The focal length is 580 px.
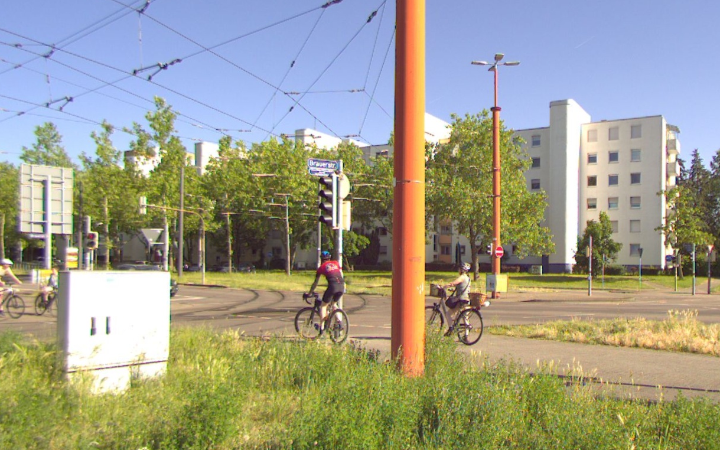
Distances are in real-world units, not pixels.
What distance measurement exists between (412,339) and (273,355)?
190cm

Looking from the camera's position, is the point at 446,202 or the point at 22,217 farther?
the point at 446,202

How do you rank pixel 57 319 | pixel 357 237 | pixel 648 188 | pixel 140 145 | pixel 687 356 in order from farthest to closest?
pixel 357 237
pixel 648 188
pixel 140 145
pixel 687 356
pixel 57 319

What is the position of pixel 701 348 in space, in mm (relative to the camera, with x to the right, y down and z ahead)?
(6328, 2183, 9931)

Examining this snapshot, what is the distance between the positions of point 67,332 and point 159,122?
140ft

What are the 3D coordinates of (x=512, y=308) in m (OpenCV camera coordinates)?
(5.46, 2.84, 20.08)

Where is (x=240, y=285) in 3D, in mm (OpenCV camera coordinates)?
(-7507, 3782, 38771)

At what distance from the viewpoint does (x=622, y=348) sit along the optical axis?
393 inches

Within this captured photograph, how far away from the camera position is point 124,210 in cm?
7933

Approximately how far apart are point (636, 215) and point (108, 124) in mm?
56672

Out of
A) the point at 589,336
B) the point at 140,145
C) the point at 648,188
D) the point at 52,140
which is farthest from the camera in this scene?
the point at 648,188

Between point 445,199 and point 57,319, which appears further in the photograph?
point 445,199

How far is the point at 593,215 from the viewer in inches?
2741

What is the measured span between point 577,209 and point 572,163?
5.66m

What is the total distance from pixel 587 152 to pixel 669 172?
39.5ft

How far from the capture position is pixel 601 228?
5721 cm

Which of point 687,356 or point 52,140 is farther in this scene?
point 52,140

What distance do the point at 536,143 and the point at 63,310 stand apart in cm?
7363

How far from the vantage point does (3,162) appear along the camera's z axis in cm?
6859

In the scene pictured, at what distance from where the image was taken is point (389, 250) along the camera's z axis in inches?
302

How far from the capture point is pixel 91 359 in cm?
705

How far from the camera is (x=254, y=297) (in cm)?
2838

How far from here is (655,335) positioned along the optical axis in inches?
423
